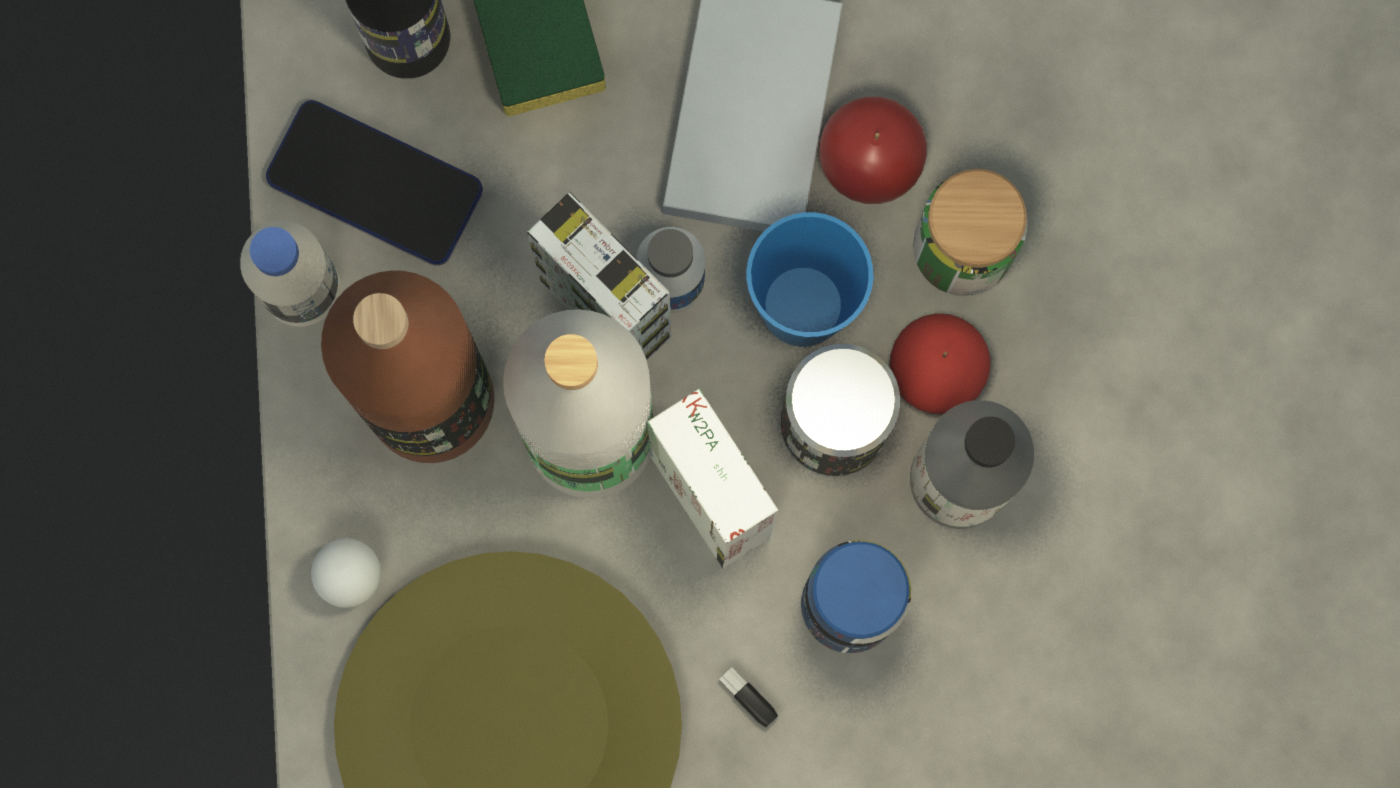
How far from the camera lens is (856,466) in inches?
71.98

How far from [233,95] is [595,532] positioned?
42.17 inches

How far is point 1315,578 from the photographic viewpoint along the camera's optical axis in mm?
1857

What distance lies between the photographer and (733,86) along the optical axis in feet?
6.17

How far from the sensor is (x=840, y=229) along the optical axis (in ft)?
5.86

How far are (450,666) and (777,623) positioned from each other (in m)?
0.22

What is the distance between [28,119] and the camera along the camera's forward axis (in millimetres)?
2766

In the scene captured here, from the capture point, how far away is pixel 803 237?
1821mm

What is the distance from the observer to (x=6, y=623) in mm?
2688

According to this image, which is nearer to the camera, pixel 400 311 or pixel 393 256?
pixel 400 311

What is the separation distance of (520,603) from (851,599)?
0.814 feet

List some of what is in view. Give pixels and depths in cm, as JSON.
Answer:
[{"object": "bottle", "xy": [581, 401], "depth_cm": 159.2}, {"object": "box", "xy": [752, 111], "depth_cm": 187.7}]

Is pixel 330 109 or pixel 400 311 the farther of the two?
pixel 330 109

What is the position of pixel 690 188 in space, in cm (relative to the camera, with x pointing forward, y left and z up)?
(186.9, 0.7, 14.1)

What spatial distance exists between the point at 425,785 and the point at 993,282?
20.15 inches

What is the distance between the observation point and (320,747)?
183.8cm

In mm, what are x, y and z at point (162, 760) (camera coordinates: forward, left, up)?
(2669, 525, -358)
